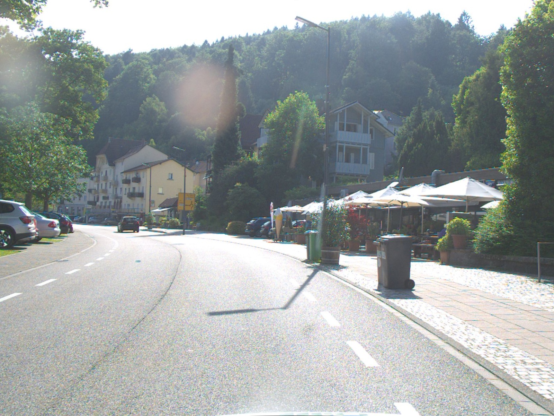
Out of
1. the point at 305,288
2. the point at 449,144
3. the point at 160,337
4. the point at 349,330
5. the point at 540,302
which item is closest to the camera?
the point at 160,337

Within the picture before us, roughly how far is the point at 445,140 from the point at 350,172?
1067cm

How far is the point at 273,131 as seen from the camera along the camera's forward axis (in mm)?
57746

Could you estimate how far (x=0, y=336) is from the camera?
6.83 meters

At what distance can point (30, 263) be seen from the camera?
1560cm

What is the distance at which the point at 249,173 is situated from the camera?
199 ft

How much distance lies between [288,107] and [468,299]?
4824 centimetres

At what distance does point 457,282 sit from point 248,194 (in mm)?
44142

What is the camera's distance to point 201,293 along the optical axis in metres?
10.6

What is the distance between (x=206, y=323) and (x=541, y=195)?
37.0 feet

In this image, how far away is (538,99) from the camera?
577 inches

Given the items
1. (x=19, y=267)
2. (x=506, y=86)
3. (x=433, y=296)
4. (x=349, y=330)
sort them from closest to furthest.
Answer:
1. (x=349, y=330)
2. (x=433, y=296)
3. (x=19, y=267)
4. (x=506, y=86)

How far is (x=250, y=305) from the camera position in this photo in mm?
9172

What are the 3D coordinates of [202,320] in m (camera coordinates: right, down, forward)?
(-1.04, 1.49, 7.84)

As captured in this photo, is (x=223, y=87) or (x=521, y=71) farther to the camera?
(x=223, y=87)

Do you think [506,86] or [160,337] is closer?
[160,337]

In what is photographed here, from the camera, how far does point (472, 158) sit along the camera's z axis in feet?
158

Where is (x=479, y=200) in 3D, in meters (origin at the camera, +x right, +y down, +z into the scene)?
(8.46, -0.30, 23.16)

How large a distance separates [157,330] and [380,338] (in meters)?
2.78

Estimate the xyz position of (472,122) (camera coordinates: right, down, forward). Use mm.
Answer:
(18139, -7498, 51248)

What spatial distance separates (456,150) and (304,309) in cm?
4703

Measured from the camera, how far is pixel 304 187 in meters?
52.1

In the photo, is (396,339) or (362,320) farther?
(362,320)
